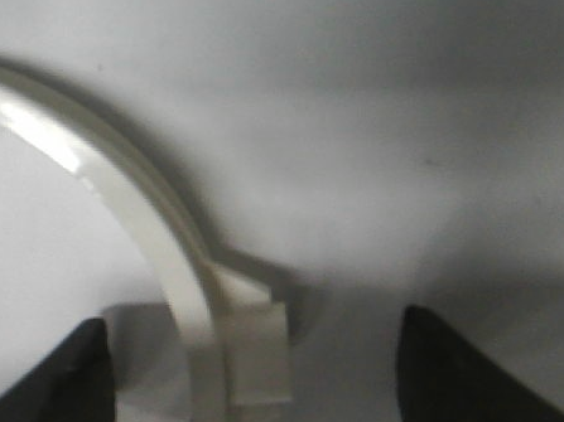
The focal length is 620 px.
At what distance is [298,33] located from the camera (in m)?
0.118

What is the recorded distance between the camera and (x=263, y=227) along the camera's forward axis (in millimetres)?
125

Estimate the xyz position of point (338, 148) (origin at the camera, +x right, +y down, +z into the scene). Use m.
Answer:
(0.011, -0.012, 0.123)

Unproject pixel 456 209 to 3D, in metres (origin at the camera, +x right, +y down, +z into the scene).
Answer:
(0.035, 0.000, 0.127)

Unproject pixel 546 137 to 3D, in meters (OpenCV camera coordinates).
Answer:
(0.052, -0.014, 0.125)

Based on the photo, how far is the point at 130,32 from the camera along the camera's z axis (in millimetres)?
116

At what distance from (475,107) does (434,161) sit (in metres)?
0.013

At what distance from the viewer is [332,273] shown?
12.8 centimetres

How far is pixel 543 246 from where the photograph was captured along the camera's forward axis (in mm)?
129

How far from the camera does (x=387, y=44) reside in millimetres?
119

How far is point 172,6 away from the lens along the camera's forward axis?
0.379ft

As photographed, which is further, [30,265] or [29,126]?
[30,265]

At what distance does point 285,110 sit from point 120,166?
0.035m

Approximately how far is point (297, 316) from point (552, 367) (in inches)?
2.13

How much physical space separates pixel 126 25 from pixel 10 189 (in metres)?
0.040

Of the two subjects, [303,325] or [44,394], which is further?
[303,325]

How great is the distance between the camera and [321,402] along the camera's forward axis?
0.134 m

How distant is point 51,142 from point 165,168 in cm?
2.7

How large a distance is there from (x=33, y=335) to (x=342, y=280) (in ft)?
0.212

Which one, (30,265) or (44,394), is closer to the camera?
(44,394)

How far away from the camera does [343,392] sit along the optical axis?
0.133 m
